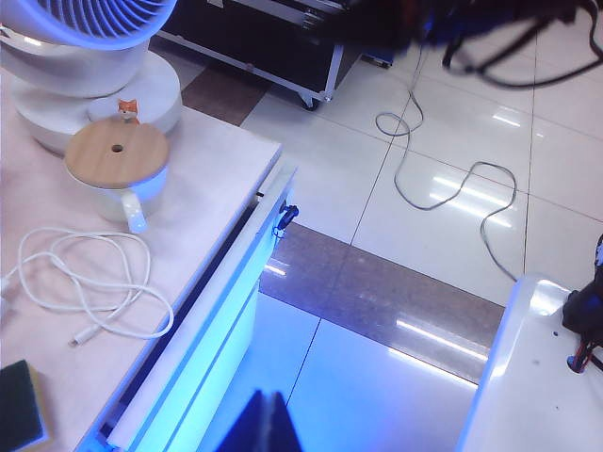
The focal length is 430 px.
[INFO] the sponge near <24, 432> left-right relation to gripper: left
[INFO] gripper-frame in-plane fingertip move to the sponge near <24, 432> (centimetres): left: 21.7, then down: 22.5
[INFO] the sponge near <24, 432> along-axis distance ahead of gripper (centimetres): 14.8
